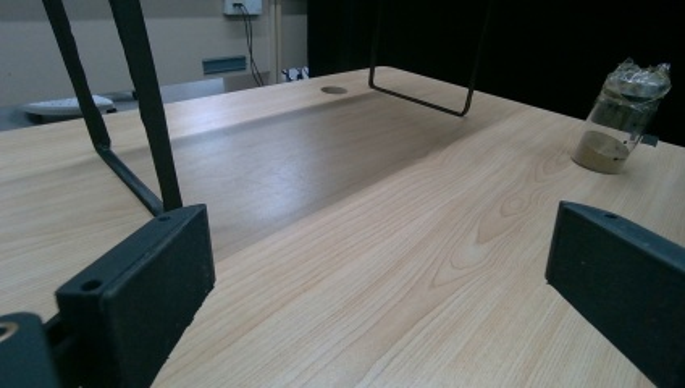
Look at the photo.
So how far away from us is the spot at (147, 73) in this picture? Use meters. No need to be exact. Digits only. 0.26
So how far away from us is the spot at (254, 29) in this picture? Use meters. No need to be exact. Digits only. 1.74
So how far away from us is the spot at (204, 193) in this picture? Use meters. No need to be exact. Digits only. 0.39
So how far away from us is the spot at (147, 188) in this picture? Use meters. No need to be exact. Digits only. 0.38
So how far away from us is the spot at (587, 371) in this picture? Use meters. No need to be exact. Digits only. 0.23
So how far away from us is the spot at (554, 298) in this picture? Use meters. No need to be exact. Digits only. 0.29
